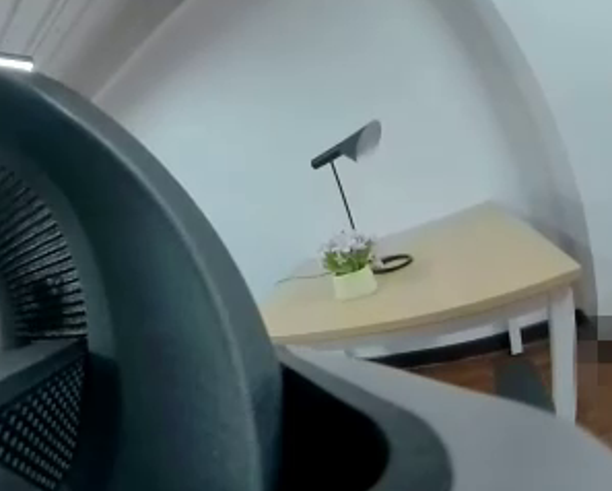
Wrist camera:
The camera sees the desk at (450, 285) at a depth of 79.7 cm.
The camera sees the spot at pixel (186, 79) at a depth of 176.9 cm.
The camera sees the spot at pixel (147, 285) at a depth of 7.0 cm.
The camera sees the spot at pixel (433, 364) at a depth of 173.7 cm.
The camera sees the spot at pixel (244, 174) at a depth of 184.2 cm.
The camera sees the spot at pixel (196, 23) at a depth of 163.3 cm.
